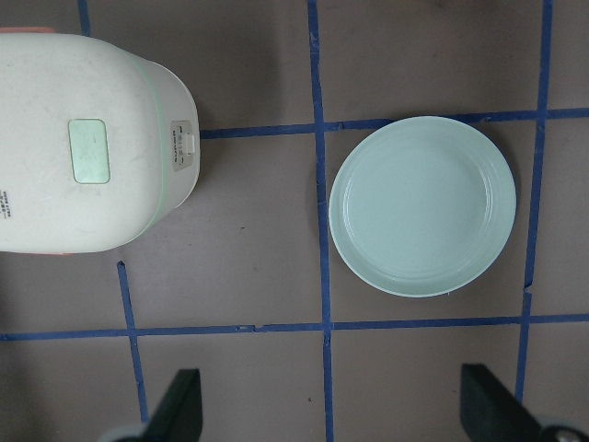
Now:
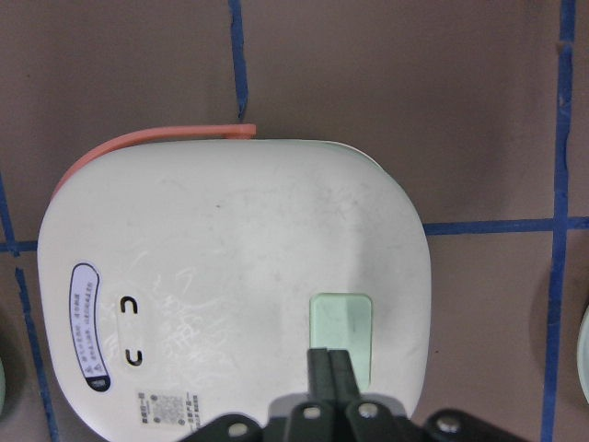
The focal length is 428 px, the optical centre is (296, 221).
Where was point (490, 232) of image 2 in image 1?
[272, 134]
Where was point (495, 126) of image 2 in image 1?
[269, 55]
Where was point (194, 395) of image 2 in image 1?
[4, 191]
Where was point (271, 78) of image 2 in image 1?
[107, 16]
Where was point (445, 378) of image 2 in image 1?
[251, 248]
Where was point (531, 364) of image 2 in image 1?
[309, 234]
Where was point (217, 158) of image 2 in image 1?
[11, 38]
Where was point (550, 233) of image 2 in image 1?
[313, 134]
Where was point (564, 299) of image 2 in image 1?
[327, 184]
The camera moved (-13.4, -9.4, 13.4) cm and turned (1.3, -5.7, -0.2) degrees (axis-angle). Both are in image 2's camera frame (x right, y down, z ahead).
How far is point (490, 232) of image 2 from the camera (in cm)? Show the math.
Same point in image 1: (272, 134)
Lens distortion: small
Corrected for the turn = (272, 134) rotated by (-1.3, 5.7, 0.2) degrees = (315, 144)
Disparity in x = 315 - 490 = -175 px
Pixels from centre = 315 - 296 = 19 px
Depth = (focal length × move right - pixels from centre × move ahead) / disparity = (428 × (-13.4) - 19 × 13.4) / (-175) = (-5735.2 - 254.6) / (-175) = -5989.8 / (-175) = 34.2 cm
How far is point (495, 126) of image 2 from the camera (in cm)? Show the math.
Same point in image 1: (269, 55)
Lens distortion: small
Corrected for the turn = (269, 55) rotated by (-1.3, 5.7, 0.2) degrees = (312, 66)
Disparity in x = 312 - 495 = -183 px
Pixels from centre = 312 - 296 = 16 px
Depth = (focal length × move right - pixels from centre × move ahead) / disparity = (428 × (-13.4) - 16 × 13.4) / (-183) = (-5735.2 - 214.4) / (-183) = -5949.6 / (-183) = 32.5 cm
